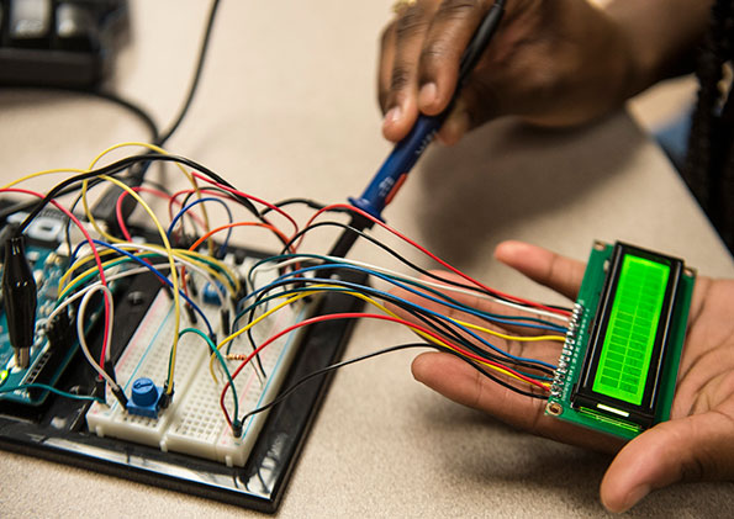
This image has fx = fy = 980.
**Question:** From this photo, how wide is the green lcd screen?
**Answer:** 1.7 centimetres

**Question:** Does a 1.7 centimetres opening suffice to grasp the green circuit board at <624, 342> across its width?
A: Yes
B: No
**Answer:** B

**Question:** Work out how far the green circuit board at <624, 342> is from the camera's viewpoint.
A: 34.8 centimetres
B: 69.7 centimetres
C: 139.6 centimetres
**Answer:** A

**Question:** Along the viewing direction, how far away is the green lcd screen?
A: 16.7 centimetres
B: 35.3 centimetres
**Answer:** B

